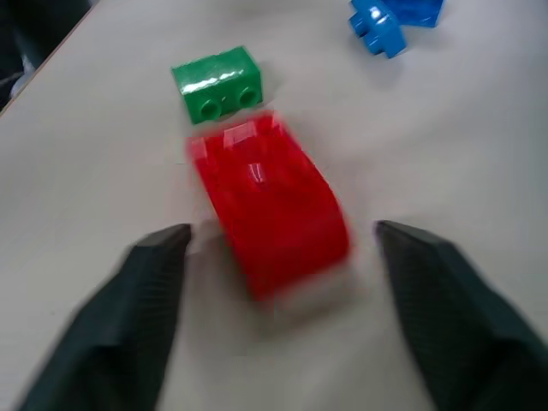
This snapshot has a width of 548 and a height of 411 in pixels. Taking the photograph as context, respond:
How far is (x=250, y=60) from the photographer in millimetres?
133

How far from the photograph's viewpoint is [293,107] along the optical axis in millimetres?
136

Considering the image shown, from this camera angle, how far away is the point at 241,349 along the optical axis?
87 mm

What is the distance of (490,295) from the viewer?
0.064 meters

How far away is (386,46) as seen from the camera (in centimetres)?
14.9

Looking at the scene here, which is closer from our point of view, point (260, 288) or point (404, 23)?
point (260, 288)

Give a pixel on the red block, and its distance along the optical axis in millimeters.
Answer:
(270,211), 90 millimeters

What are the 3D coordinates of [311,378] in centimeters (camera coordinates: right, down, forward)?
(1.0, 4.3, 8.3)

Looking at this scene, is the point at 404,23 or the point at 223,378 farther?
the point at 404,23

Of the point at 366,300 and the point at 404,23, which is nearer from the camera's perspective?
the point at 366,300

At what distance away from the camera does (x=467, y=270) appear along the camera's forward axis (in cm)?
6.9

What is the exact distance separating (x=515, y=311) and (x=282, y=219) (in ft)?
0.171

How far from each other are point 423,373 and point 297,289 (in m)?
0.037

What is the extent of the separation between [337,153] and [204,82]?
57mm

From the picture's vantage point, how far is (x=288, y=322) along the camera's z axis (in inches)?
3.59

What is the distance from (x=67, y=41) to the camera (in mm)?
173

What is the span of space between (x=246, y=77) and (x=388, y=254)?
0.272ft

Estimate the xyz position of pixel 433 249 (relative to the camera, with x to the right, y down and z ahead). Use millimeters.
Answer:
(37, 10, 75)
